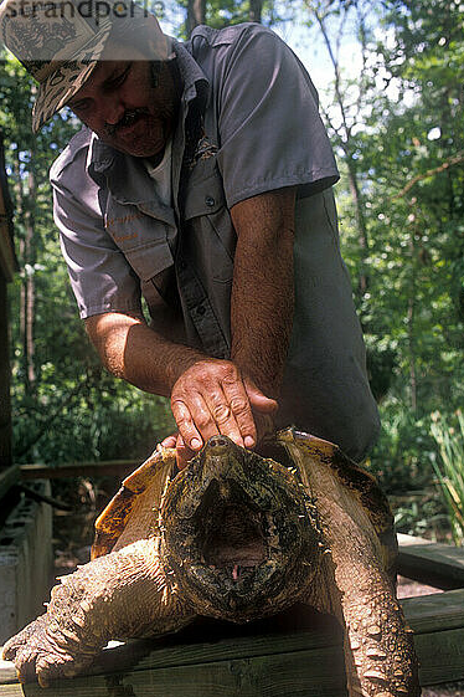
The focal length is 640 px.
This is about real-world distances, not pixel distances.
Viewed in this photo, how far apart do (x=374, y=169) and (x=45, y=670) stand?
652 centimetres

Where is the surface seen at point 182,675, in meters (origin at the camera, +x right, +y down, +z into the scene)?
(-0.10, 0.67, 1.32)

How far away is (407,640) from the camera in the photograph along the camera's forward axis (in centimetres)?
112

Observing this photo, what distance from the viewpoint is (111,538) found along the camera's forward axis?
1.57 meters

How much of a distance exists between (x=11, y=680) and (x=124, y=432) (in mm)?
5335

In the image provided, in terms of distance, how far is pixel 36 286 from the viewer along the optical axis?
25.4 feet

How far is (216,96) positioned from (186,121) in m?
0.11

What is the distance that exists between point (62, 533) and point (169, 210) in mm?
5017

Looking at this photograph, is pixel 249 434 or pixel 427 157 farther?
pixel 427 157

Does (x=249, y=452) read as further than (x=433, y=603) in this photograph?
No

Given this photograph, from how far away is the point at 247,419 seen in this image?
116 centimetres

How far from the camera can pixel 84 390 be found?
259 inches

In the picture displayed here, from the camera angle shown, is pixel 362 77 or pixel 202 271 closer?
pixel 202 271

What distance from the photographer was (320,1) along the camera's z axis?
7.01 metres

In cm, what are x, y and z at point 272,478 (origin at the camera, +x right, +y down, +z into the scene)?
(7, 22, 109)

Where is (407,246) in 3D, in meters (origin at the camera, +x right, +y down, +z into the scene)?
(2.03, -1.18, 7.42)

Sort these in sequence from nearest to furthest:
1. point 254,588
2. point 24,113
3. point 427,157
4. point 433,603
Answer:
point 254,588 → point 433,603 → point 24,113 → point 427,157

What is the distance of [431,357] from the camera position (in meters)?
9.44

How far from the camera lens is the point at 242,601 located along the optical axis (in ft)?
3.46

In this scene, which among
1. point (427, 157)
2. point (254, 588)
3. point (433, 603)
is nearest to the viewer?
point (254, 588)

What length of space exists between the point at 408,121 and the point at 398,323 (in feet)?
7.47

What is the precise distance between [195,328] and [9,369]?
308 cm

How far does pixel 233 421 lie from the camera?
45.3 inches
